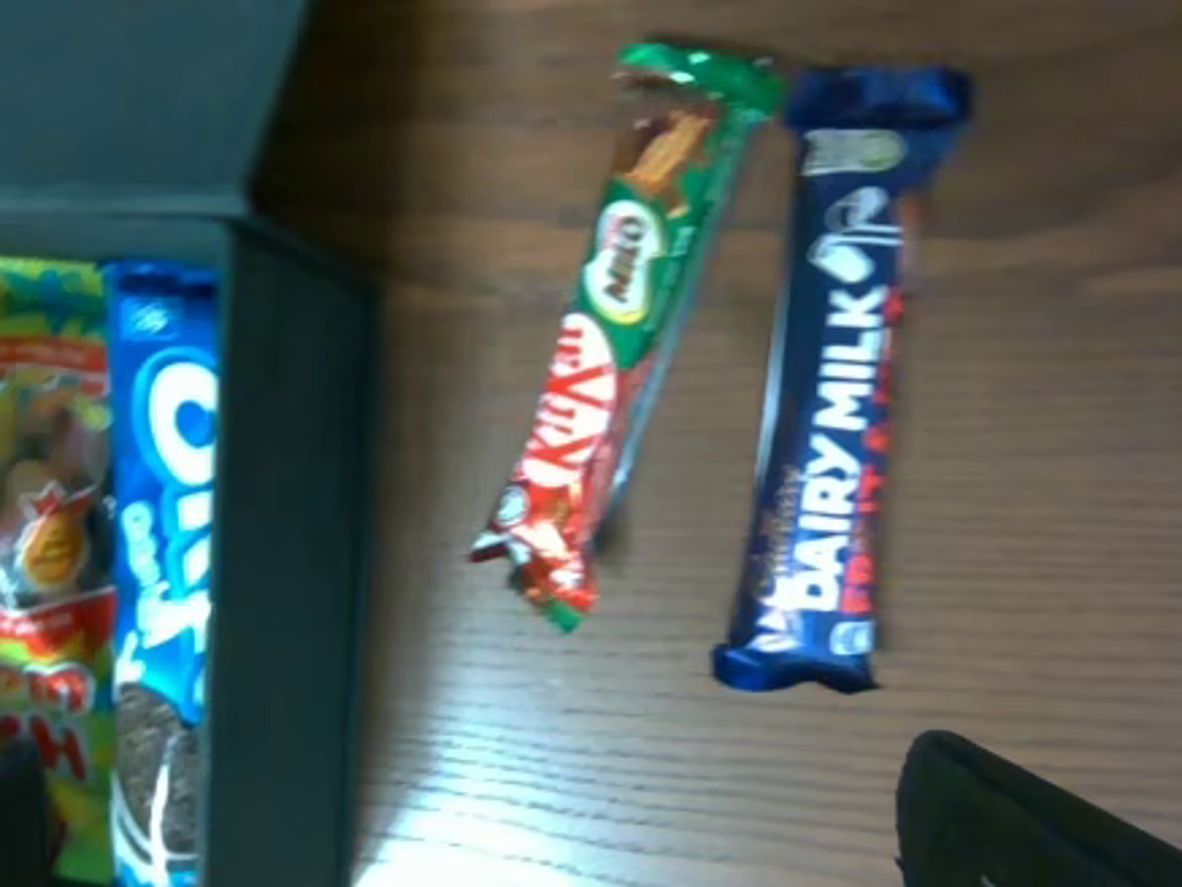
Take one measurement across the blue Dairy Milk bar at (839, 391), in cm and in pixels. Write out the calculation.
True span ≈ 13.9 cm
Opposite edges: (799, 682), (884, 71)
Span in pixels = √((884 − 799)² + (682 − 71)²) = 617 px
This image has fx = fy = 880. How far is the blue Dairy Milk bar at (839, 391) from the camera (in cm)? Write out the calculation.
Depth = focal length × true span ÷ span in pixels = 880 × 13.9 ÷ 617 = 19.8 cm
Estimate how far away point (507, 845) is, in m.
0.245
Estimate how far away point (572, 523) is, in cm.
21.1
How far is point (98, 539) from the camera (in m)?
0.253
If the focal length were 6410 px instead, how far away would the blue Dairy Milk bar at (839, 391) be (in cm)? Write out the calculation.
Depth = focal length × true span ÷ span in pixels = 6410 × 13.9 ÷ 617 = 144.4 cm
